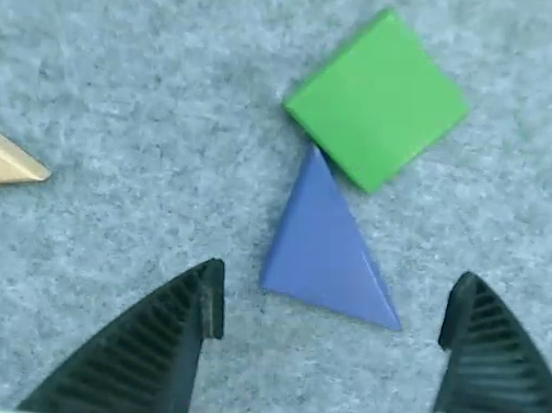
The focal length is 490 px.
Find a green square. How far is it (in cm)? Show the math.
Location: (382, 102)
Edge pixels: (327, 151), (428, 58)
Apparent span = √((428 - 327)² + (151 - 58)²) = 137 px
Actual span ≈ 3.4 cm
Depth = focal length · actual span / apparent span = 490 · 3.4 / 137 = 12.2 cm
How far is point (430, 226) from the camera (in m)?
0.150
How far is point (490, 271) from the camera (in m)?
0.155
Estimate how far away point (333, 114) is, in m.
0.129
